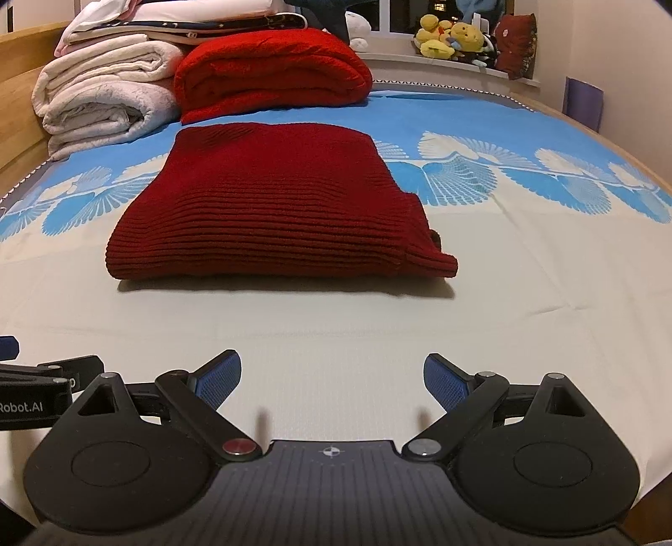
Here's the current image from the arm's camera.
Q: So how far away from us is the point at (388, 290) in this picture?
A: 10.9 inches
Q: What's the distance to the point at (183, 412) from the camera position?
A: 2.6 inches
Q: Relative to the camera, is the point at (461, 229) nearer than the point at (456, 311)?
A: nope
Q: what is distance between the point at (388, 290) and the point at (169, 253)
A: 8.0 inches
